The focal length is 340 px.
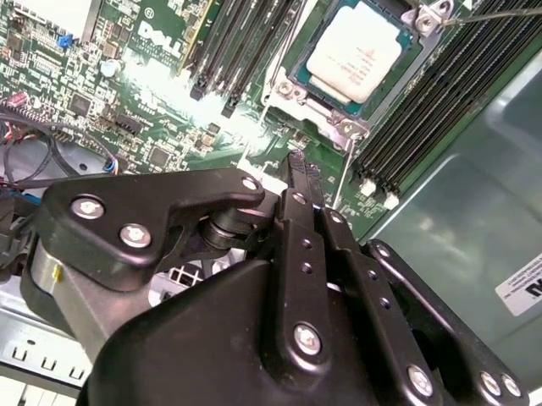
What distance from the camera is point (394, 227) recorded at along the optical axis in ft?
0.788

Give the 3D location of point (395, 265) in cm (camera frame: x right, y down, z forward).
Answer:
(4.3, 2.2, 11.3)

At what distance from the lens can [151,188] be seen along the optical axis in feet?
0.285

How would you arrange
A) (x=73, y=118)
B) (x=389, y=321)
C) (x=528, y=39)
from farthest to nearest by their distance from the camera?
(x=73, y=118), (x=528, y=39), (x=389, y=321)

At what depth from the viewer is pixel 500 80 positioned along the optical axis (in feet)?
0.658

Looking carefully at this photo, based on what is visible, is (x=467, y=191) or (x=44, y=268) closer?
(x=44, y=268)

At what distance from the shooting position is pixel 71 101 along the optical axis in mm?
215

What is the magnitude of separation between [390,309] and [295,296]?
0.027 metres

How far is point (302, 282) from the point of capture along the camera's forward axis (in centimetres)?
7.7

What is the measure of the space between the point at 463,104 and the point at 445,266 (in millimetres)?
102

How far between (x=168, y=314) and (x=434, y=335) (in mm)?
78

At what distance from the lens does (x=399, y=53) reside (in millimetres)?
189

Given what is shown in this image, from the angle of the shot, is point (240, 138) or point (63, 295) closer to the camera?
point (63, 295)

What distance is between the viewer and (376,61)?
0.191 metres

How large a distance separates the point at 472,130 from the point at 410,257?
0.091m

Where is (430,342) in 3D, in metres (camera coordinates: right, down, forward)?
(0.047, 0.042, 0.098)

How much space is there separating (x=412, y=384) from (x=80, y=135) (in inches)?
9.41

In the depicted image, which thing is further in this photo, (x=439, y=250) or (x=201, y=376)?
(x=439, y=250)

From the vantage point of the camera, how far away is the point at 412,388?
6.2 cm

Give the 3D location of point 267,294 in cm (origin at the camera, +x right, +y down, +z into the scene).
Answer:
(-0.1, 2.1, 7.7)

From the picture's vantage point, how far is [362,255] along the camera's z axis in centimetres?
10.1

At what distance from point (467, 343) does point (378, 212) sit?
0.168 m

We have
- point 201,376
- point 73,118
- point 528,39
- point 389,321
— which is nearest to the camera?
point 201,376
